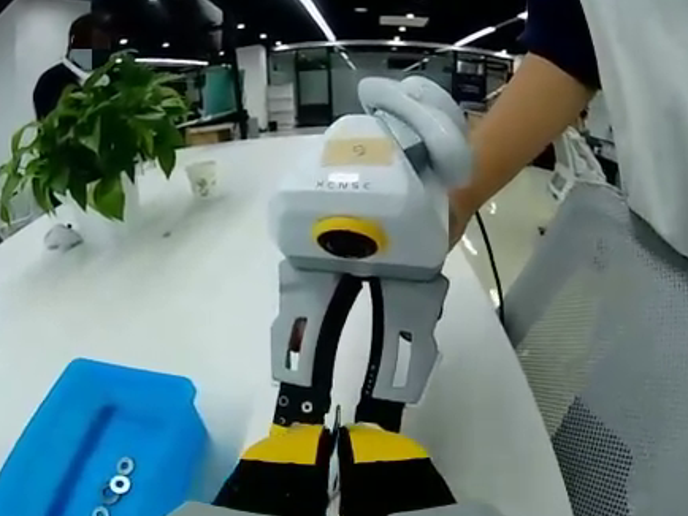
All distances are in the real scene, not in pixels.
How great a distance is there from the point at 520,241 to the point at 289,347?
99.11 inches

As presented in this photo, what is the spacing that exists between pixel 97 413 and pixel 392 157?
28.6 cm

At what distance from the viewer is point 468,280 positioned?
38.2 cm

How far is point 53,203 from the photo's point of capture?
450mm

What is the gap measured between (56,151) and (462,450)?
0.630 m

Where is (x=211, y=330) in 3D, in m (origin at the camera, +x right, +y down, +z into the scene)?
(-0.133, 0.072, 0.312)

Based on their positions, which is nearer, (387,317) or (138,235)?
(387,317)

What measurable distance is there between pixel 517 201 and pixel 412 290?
345.6 centimetres

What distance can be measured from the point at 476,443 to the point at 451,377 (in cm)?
6.7

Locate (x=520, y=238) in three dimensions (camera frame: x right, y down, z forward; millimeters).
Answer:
(1354, -166, 2311)

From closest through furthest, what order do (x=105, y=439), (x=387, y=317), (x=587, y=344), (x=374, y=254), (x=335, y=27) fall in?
(x=374, y=254), (x=387, y=317), (x=105, y=439), (x=587, y=344), (x=335, y=27)

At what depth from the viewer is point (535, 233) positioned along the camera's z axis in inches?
93.95

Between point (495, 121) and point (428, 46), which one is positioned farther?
point (428, 46)

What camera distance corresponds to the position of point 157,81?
45.1 centimetres

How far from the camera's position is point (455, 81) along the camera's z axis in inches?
201.94

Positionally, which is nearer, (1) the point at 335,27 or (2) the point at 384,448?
(2) the point at 384,448

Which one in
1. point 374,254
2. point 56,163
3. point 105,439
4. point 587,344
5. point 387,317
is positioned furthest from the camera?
point 56,163

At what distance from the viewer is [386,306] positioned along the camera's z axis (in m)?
0.159

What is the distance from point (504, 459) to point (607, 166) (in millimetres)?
4030

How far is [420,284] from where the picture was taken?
0.159 m

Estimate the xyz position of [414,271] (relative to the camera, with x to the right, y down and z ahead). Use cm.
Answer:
(3.2, 0.6, 14.9)

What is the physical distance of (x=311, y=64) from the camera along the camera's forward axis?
5.226 meters

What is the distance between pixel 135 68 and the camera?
425 mm
